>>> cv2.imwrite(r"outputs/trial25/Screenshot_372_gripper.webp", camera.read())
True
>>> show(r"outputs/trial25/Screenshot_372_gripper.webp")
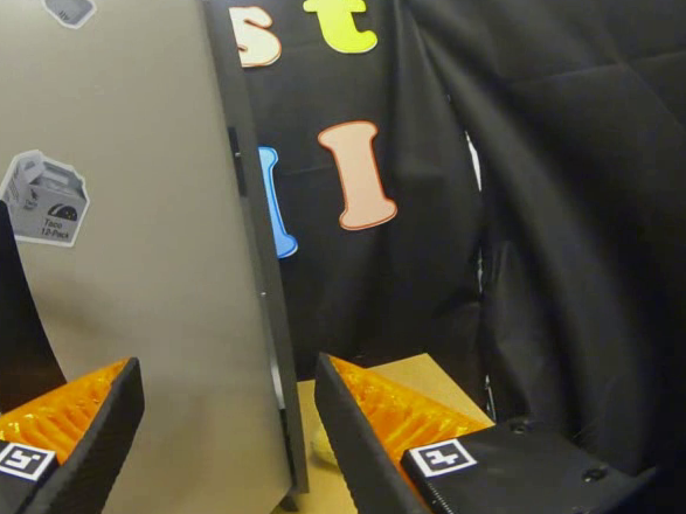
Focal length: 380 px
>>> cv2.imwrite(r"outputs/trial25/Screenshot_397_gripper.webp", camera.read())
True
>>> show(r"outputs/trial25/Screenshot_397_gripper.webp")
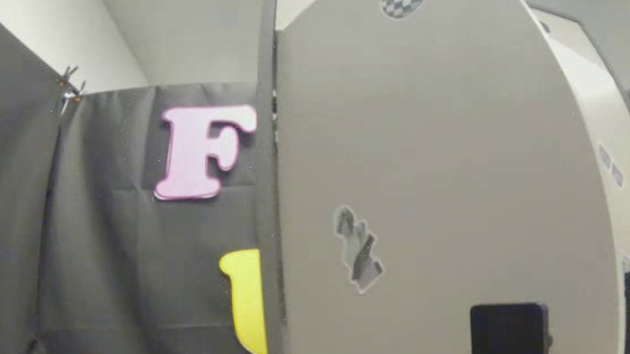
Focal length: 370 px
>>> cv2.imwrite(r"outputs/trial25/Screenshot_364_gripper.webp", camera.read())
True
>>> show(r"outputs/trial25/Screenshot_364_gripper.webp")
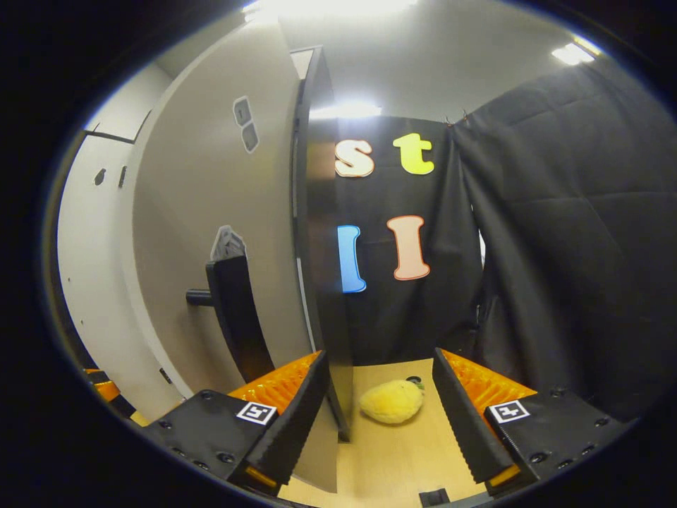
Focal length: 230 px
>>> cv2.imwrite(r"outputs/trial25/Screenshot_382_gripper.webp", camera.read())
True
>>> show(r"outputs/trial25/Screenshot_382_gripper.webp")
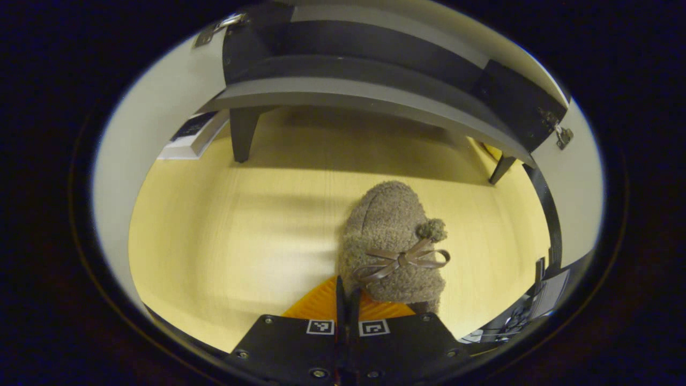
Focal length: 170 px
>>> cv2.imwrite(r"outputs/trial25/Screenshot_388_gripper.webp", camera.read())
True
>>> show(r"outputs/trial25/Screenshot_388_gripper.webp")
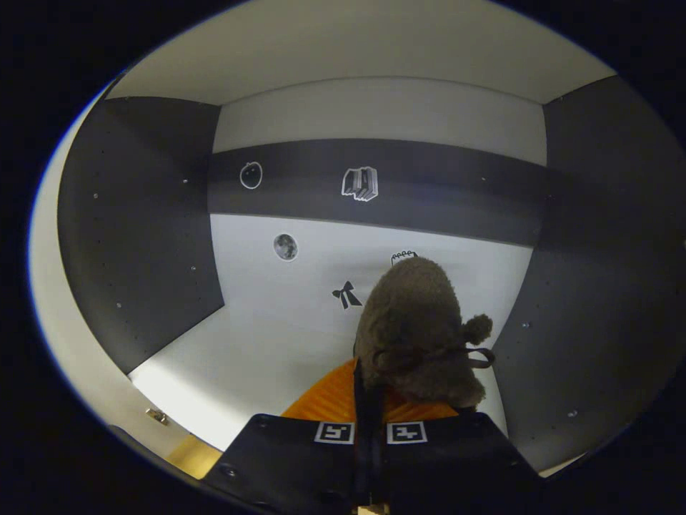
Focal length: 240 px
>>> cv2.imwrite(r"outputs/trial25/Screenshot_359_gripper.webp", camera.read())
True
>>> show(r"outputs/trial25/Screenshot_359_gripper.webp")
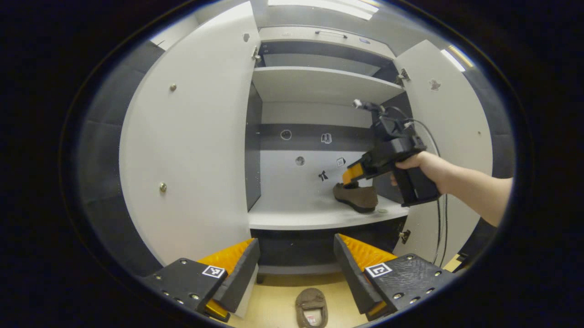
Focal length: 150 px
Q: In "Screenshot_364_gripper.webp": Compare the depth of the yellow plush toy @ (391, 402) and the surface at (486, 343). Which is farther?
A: It would be the surface at (486, 343).
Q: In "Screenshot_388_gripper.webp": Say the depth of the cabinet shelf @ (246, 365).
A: Looks like 26.7 centimeters.
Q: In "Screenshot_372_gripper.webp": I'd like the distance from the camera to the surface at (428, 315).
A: 109.4 centimeters or so.
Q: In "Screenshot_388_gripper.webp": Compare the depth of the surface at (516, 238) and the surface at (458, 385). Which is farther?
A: the surface at (516, 238)
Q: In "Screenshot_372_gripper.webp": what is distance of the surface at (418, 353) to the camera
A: 112.6 centimeters or so.
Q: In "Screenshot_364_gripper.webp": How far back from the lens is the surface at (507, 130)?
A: Estimated at 54.3 centimeters.
